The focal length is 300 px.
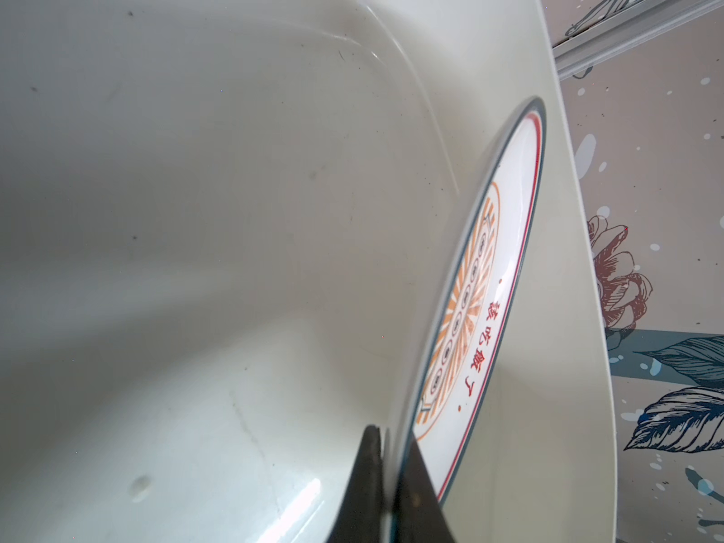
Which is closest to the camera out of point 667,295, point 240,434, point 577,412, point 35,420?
point 35,420

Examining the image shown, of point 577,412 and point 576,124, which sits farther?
point 576,124

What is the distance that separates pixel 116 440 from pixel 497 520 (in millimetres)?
207

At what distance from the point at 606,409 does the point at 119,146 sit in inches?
11.40

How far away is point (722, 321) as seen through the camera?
0.39 metres

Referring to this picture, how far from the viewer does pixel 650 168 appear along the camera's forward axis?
0.41m

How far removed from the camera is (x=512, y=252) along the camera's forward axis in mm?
167

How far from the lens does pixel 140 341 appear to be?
0.10 metres

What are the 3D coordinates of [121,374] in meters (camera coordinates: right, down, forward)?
(-0.072, 0.029, 0.100)

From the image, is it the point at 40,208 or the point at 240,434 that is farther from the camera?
the point at 240,434

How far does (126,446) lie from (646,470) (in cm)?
76.9

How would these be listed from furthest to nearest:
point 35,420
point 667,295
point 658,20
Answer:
point 667,295 > point 658,20 > point 35,420

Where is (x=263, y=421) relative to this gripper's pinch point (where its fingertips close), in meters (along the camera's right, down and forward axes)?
(-0.046, 0.007, 0.033)

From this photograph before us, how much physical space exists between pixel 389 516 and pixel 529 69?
0.688 feet

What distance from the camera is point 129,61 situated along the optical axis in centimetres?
10.4

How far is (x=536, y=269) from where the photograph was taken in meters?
0.21

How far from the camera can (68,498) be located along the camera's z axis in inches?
3.57

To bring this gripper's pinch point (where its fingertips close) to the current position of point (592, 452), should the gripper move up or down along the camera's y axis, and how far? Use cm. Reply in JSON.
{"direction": "down", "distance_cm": 6.4}

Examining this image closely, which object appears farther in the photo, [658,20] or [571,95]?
[571,95]

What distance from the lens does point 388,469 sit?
0.08 metres

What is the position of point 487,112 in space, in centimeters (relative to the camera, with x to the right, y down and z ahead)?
(8.2, -9.6, 19.0)

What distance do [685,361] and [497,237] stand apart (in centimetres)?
54.5

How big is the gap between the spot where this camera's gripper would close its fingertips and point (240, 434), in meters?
0.06

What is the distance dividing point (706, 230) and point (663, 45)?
0.24m

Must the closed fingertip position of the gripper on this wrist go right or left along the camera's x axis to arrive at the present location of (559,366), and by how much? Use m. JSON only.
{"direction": "right", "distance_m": 0.139}

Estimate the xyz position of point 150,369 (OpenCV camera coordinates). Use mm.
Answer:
(-67, 29, 104)

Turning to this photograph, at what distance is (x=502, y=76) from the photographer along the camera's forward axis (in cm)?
17.6
